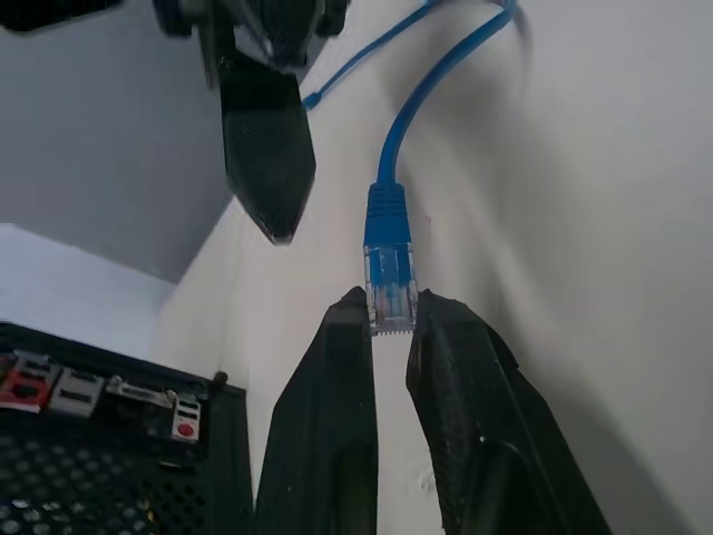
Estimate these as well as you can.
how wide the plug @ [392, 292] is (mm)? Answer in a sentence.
A grasp on the plug @ [392, 292] requires a jaw opening of about 10 mm.
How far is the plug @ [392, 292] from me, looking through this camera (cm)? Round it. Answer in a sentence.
In camera coordinates, the plug @ [392, 292] has a depth of 9 cm.
